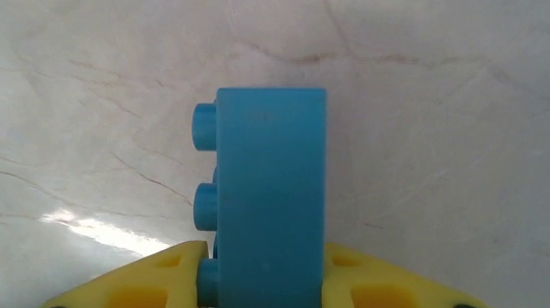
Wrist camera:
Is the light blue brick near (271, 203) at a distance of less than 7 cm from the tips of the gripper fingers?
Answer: Yes
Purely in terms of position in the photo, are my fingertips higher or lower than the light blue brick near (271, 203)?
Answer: Lower
